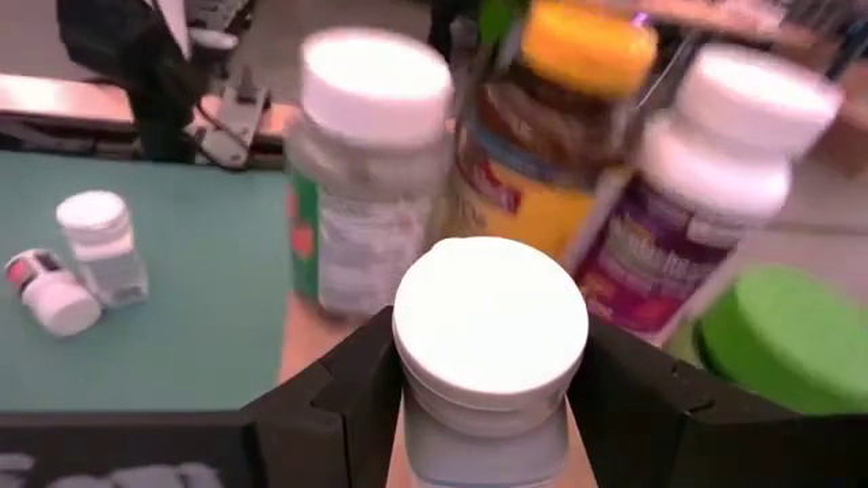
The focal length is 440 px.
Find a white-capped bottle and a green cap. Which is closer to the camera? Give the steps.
White-capped bottle: at (490, 359), depth ≈ 7.7 cm
Green cap: at (795, 338), depth ≈ 11.8 cm
Depths: 7.7 < 11.8
Closer: white-capped bottle
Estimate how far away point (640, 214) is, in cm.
18.3
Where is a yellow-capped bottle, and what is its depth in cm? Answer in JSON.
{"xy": [570, 122], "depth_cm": 15.7}
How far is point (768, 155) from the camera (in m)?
0.152
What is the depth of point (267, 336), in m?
0.360
